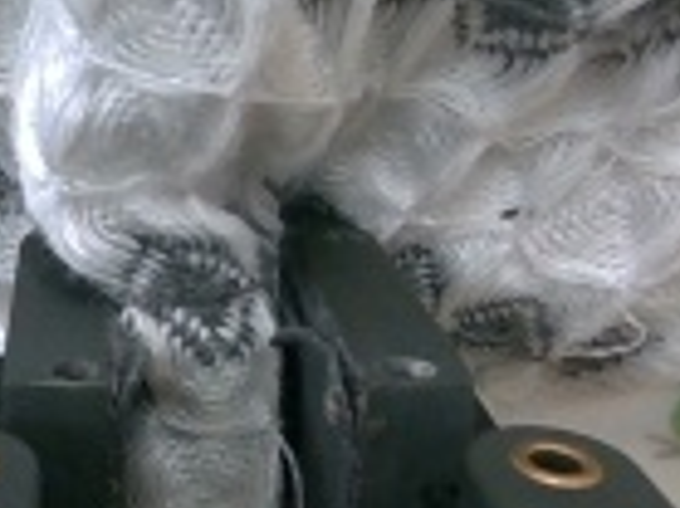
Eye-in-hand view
How far does the camera sit from the point at (677, 178)?
=> Roughly 9.0 cm
Say how far the point at (594, 417) is from the point at (22, 31).
=> Roughly 6.7 cm
Which is further into the scene, the point at (594, 417) or the point at (61, 168)?
=> The point at (594, 417)
In this picture, how far from the camera is the point at (17, 163)?
=> Roughly 8.5 cm
Let me know the depth of the point at (237, 427).
=> Roughly 8.3 cm
